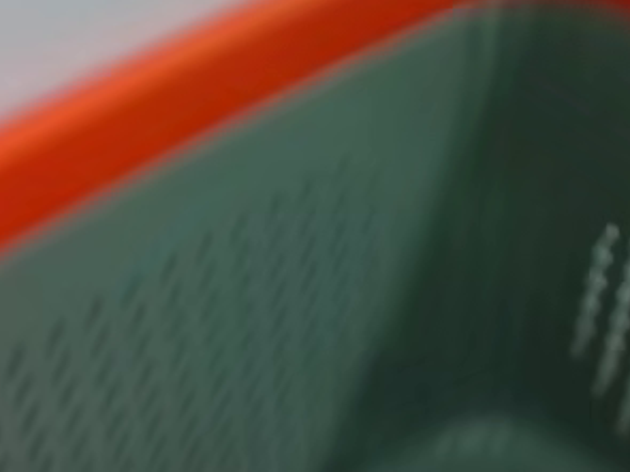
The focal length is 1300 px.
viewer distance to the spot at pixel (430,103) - 33 cm
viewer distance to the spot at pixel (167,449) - 34 cm
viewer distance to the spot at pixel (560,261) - 37 cm
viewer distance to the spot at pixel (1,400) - 29 cm
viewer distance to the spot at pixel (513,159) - 35 cm
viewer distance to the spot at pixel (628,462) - 40 cm
